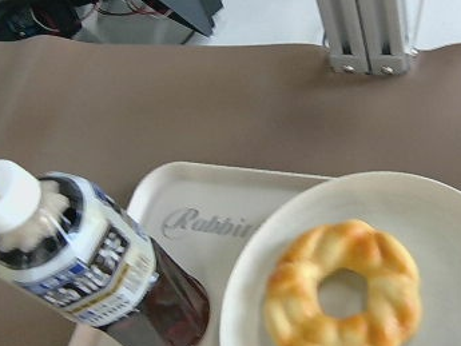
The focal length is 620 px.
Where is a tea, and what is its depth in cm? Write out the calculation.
Pixel: (80, 266)
Edges: (55, 308), (116, 203)
Size in pixels = √((116 - 55)² + (308 - 203)²) = 121 px
True size ≈ 6.1 cm
Depth = focal length × true size / size in pixels = 620 × 6.1 / 121 = 31.3 cm
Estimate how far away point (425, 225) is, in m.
0.425
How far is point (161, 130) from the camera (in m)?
0.560
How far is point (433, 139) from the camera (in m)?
0.479
